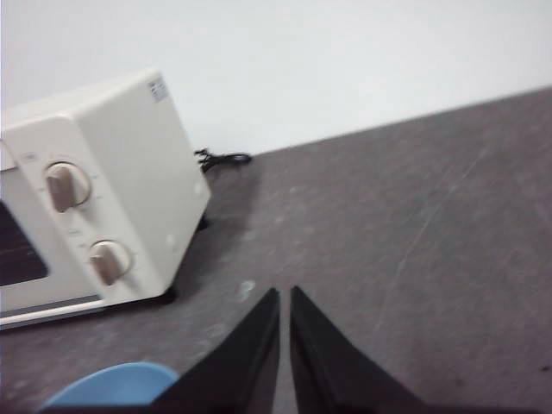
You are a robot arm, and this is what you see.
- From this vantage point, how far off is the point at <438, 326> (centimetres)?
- 28.4 cm
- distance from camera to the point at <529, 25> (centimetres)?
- 61.4 cm
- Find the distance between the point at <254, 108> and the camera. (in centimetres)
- 69.2 cm
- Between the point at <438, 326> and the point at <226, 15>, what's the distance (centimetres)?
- 55.5 cm
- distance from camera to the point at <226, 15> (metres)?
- 0.622 m
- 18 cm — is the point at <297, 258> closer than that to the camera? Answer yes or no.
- no
